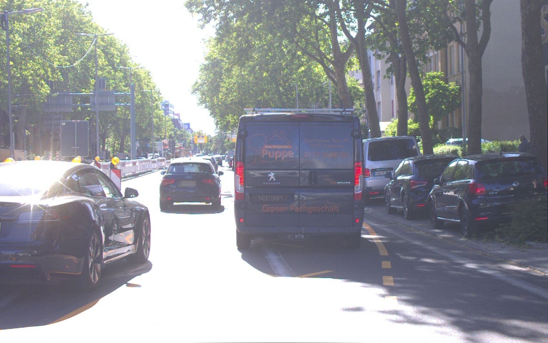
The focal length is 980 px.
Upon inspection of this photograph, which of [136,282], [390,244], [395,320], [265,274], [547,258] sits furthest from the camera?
[390,244]

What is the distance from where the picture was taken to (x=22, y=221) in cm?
956

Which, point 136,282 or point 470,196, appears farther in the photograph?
point 470,196

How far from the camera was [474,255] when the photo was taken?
14.9 meters

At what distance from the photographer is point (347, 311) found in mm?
9533

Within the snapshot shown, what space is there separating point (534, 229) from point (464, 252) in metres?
1.22

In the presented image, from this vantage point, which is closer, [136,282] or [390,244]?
[136,282]

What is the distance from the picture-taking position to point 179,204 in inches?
1166

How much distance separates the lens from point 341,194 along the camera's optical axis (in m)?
14.7

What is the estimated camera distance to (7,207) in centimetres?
956

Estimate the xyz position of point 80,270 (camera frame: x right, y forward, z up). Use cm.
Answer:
(-195, 994, -103)

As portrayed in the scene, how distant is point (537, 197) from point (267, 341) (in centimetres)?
1067

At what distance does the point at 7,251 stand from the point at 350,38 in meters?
48.2

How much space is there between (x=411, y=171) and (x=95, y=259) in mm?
13741

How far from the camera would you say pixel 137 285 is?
11.2 metres

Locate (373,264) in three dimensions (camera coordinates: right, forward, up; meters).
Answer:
(1.42, 13.76, -1.34)

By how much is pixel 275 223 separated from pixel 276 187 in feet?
1.84

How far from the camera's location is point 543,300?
10.3m

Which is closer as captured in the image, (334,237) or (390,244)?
(334,237)

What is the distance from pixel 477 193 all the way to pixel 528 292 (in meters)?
6.30

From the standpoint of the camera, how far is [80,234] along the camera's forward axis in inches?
389

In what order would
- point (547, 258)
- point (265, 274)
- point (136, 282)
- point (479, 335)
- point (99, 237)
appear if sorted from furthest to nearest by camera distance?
1. point (547, 258)
2. point (265, 274)
3. point (136, 282)
4. point (99, 237)
5. point (479, 335)

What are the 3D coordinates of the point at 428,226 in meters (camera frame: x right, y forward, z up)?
(3.27, 20.52, -1.21)
